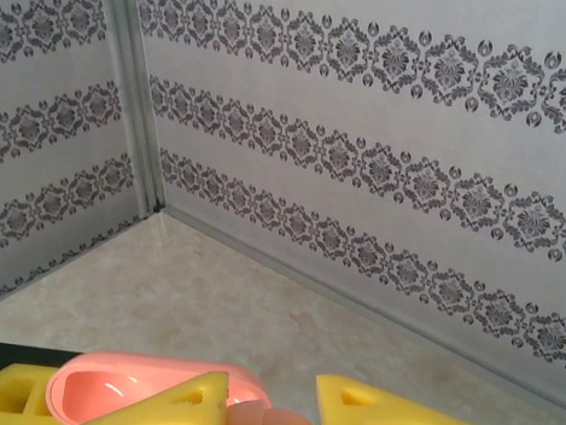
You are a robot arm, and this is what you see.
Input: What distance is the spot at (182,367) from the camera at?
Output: 0.127 meters
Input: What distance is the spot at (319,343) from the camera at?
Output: 0.619 meters
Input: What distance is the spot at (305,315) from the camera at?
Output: 0.660 meters
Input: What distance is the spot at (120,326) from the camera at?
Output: 0.639 meters
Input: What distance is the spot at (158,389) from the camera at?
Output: 0.125 meters
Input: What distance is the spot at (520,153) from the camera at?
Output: 0.477 meters
